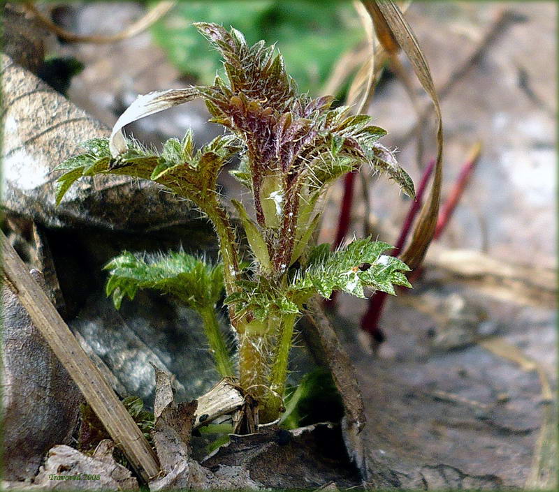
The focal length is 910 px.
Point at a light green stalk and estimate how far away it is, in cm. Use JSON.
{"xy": [278, 370], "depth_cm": 10.3}
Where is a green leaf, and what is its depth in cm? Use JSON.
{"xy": [156, 165], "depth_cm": 9.3}
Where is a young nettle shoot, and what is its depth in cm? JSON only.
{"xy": [275, 213], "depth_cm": 9.9}
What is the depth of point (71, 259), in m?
0.117
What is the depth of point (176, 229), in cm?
11.6
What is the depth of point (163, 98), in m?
0.093
